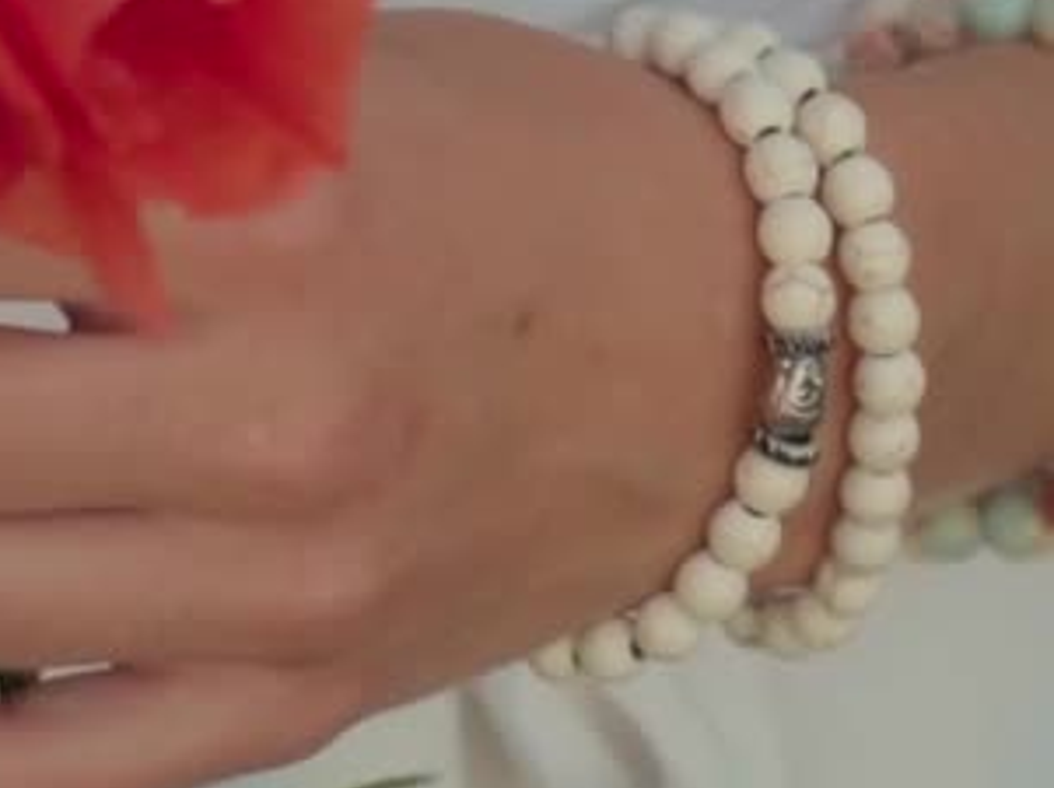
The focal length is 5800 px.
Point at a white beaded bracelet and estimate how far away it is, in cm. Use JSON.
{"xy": [793, 337], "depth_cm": 68.0}
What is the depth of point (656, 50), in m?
0.700
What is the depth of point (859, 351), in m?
0.686
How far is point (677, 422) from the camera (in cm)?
68.3
